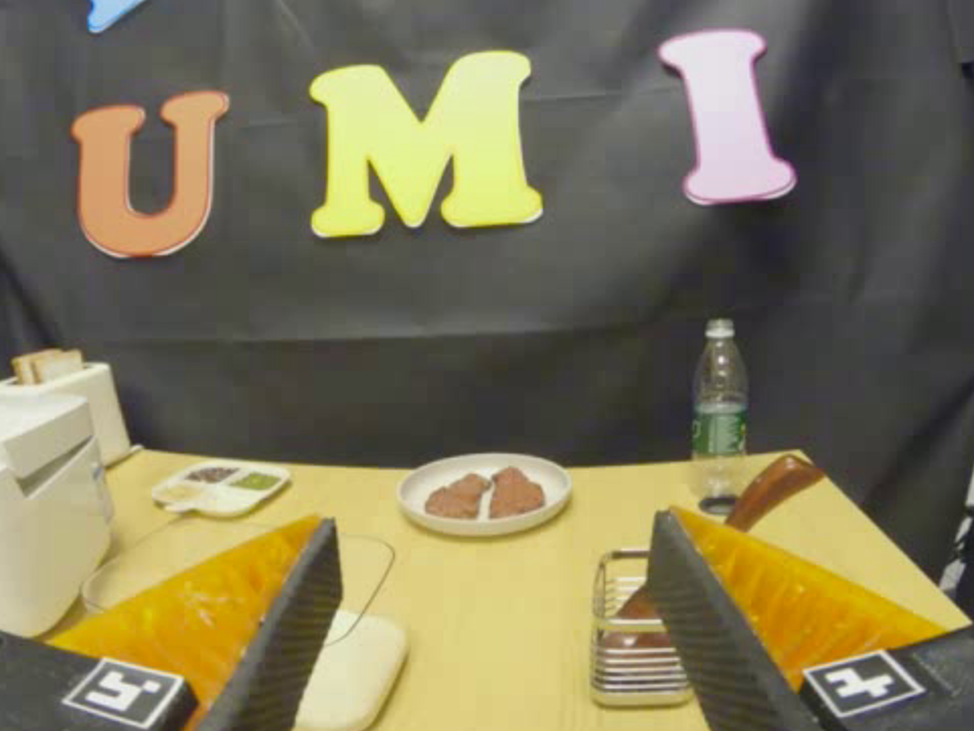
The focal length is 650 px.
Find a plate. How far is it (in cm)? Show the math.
Pixel: (489, 462)
Edge pixels: (399, 494), (570, 494)
Size in pixels = 570 - 399 = 171 px
True size ≈ 20.1 cm
Depth = focal length · true size / size in pixels = 650 · 20.1 / 171 = 76.4 cm
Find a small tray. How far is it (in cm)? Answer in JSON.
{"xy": [219, 486], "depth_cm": 75.3}
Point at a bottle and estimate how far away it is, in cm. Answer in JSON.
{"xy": [723, 365], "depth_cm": 68.0}
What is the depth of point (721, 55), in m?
0.915
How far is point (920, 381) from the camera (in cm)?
84.1
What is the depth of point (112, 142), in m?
0.973
